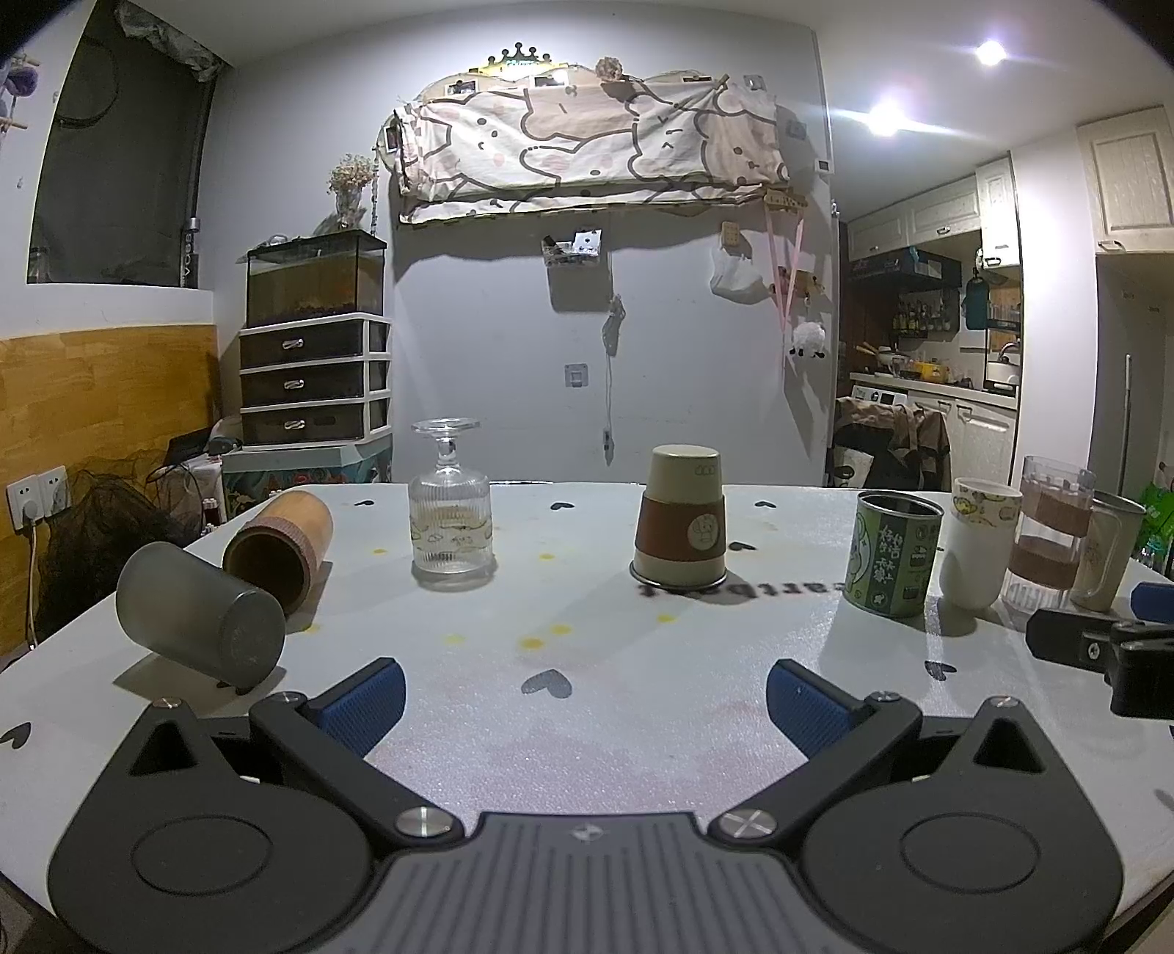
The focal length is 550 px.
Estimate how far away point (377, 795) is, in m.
0.07
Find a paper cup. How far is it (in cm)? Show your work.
Pixel: (681, 518)
Opposite edges: (678, 445), (678, 591)
Apparent size = 591 − 445 = 146 px
Physical size ≈ 11.4 cm
Distance from the camera = focal length × physical size ÷ apparent size = 550 × 11.4 ÷ 146 = 42.9 cm
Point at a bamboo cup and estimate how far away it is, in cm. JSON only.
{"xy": [279, 540], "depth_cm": 37.6}
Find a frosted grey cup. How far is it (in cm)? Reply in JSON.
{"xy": [200, 613], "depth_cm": 24.7}
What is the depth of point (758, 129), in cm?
100.7
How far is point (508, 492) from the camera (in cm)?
69.6
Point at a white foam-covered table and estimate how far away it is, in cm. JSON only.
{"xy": [588, 734], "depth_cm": 26.0}
